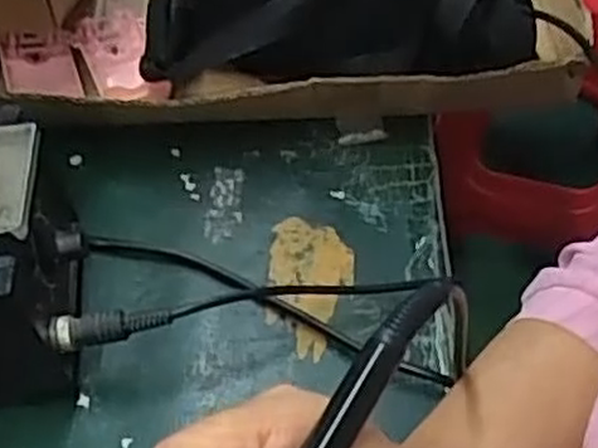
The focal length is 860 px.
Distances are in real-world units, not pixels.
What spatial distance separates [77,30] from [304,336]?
0.297 metres

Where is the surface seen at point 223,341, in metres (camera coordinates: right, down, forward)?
(-0.041, 0.066, 0.475)

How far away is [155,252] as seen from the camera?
516mm

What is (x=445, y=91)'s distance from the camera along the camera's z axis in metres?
0.557

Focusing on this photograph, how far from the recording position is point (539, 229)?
133.7 cm

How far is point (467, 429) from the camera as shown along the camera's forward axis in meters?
0.323

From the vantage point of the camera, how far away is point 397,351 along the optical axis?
0.268 meters

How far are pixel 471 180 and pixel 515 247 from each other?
0.475 feet

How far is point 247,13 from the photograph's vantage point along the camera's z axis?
0.542 metres

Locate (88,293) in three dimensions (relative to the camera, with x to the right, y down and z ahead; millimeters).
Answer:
(-120, 42, 508)

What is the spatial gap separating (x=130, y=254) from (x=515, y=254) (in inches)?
39.18

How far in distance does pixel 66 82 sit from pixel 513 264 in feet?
3.158

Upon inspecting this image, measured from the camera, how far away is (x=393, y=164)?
1.849 ft

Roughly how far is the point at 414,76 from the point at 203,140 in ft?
0.475

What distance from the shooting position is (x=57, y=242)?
44.9 cm

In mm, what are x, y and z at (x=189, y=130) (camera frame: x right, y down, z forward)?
(-70, -60, 588)

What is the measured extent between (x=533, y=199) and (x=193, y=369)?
95.4 cm

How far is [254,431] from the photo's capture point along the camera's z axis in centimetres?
25.5
